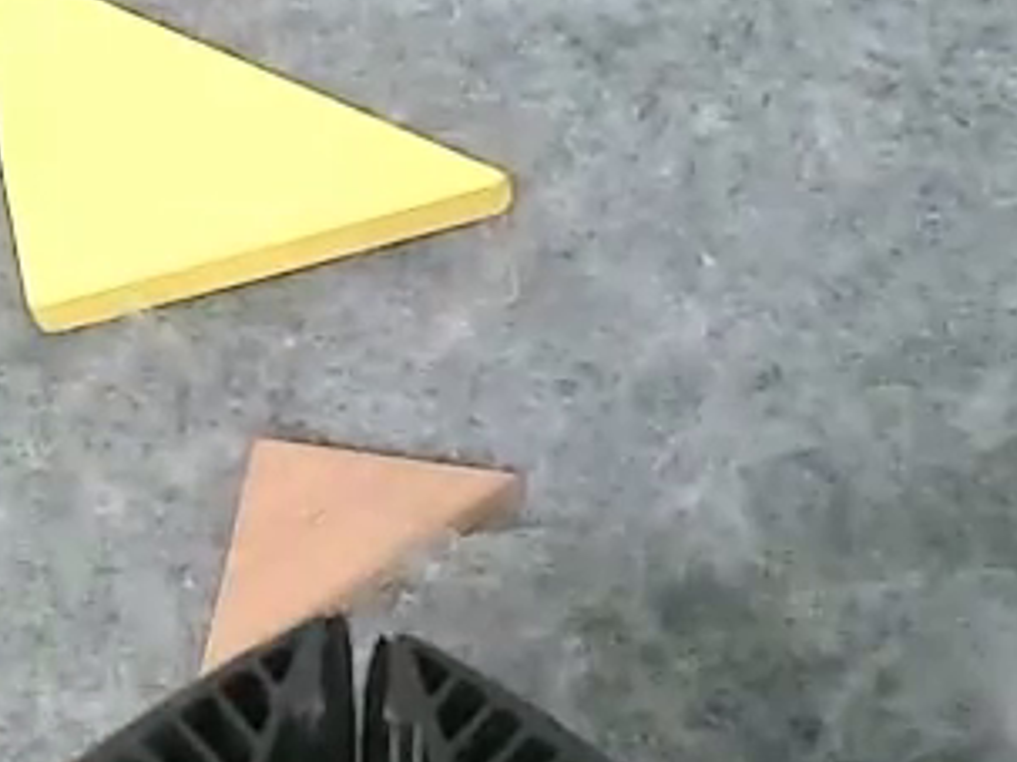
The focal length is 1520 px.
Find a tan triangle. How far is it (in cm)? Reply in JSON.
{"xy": [340, 538], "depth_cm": 19.7}
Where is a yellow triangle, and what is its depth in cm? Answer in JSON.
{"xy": [186, 142], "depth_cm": 22.3}
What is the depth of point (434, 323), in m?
0.215
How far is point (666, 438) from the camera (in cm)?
20.5
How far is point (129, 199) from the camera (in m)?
0.220
